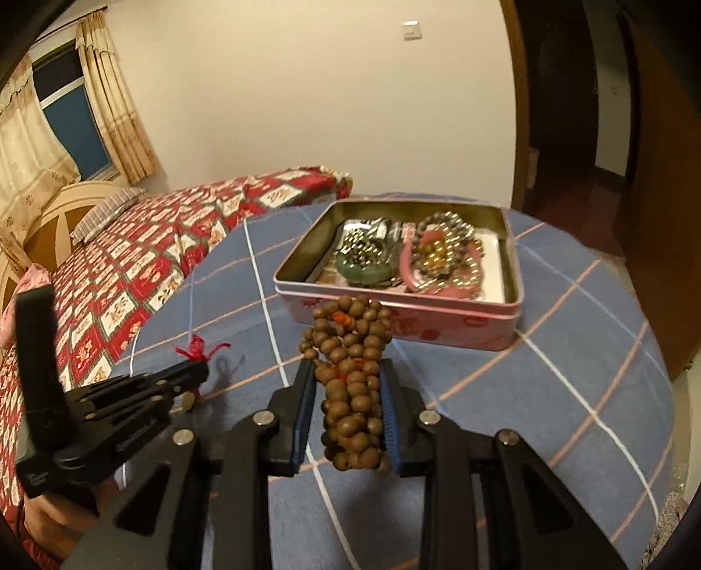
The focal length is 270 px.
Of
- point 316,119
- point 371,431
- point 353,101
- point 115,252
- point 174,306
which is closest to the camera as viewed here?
point 371,431

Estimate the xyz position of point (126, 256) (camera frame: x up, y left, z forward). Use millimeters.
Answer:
(121, 607, 567)

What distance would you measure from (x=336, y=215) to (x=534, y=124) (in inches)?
104.90

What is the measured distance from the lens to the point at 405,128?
111.3cm

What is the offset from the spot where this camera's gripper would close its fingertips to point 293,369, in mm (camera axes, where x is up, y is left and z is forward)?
(-20, 40, 80)

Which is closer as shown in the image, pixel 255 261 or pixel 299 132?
pixel 255 261

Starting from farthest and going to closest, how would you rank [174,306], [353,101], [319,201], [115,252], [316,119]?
[316,119]
[353,101]
[115,252]
[319,201]
[174,306]

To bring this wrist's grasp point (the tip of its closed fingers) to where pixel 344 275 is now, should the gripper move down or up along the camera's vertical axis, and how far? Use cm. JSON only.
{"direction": "up", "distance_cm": 5.9}

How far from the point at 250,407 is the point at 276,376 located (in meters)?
0.03

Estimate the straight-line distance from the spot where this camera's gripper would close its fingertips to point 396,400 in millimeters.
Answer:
45

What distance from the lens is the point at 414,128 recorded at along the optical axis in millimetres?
1093

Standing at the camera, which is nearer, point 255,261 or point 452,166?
point 255,261

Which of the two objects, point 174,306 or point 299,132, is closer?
point 174,306

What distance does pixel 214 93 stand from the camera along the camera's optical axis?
1343 mm

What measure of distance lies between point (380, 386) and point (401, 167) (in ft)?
4.70

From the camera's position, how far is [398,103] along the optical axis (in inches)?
40.54

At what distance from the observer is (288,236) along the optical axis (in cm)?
35.1

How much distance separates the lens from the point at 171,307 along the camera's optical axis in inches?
11.72

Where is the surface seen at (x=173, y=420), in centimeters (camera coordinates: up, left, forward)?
(-11.0, 15.4, 19.0)

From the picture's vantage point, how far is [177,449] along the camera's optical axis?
0.185 ft

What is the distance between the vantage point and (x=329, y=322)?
128mm

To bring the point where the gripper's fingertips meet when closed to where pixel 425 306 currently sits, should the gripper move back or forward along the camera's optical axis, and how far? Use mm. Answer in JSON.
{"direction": "forward", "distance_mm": 45}

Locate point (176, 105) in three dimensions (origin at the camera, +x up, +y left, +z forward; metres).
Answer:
(1.665, 1.428, 1.515)

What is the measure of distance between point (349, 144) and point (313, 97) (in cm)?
35.6

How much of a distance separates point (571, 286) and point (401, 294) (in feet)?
0.59

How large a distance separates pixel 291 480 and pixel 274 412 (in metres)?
0.10

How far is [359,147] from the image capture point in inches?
51.47
